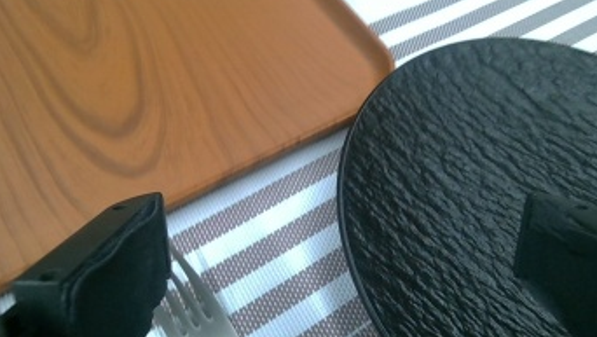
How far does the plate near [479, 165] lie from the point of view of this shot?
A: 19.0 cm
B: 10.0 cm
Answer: A: 19.0 cm
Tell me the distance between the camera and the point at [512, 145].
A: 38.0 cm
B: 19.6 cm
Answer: B: 19.6 cm
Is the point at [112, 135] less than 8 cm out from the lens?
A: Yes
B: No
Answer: B: No
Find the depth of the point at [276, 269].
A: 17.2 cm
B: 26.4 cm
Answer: A: 17.2 cm
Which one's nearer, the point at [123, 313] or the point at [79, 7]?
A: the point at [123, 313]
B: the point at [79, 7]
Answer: A: the point at [123, 313]
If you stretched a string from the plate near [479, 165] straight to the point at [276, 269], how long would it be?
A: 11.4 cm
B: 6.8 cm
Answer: A: 11.4 cm
